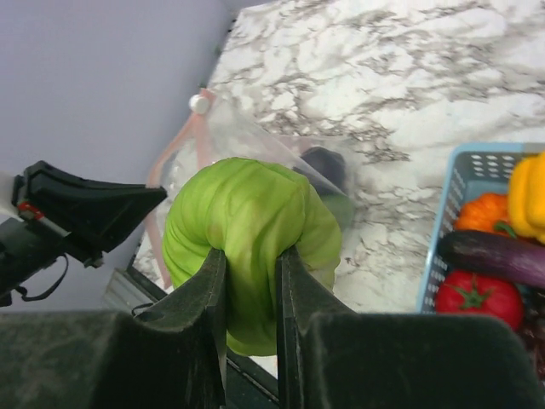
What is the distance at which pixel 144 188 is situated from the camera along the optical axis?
0.35 metres

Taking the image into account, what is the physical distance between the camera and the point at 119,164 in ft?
2.56

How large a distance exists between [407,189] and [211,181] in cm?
40.0

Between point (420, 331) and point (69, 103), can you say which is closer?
point (420, 331)

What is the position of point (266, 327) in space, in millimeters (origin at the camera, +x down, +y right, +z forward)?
(45, -3, 123)

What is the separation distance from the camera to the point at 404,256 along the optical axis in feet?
1.48

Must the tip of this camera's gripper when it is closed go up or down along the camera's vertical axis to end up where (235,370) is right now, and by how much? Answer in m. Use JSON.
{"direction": "down", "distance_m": 0.029}

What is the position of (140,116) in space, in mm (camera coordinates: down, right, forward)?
(-216, -320, 792)

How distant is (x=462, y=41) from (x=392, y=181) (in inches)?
9.16

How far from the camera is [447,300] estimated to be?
1.139ft

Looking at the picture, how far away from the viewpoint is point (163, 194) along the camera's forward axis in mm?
364

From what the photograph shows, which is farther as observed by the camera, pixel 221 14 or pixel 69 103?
pixel 221 14

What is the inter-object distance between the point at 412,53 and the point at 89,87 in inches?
24.93

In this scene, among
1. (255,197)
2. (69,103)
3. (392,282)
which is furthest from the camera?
(69,103)

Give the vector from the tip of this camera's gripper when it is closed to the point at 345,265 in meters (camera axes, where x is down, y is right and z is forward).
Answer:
(0.067, 0.110, 0.347)

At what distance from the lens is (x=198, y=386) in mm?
63

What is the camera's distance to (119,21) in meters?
0.71

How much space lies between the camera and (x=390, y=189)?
488 mm

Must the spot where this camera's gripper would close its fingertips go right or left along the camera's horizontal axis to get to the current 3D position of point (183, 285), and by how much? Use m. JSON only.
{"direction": "left", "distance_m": 0.020}

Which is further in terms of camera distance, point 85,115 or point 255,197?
point 85,115

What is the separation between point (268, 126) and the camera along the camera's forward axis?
67.0 cm

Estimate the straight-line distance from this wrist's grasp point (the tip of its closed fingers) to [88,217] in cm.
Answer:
25.2

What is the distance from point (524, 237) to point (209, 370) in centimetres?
36.2

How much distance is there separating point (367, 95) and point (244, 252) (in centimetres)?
51.0

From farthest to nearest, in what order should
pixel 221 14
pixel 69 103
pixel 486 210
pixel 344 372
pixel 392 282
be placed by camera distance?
pixel 221 14, pixel 69 103, pixel 392 282, pixel 486 210, pixel 344 372

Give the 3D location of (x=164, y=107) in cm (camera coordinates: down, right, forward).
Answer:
(-24.8, -27.6, 83.0)
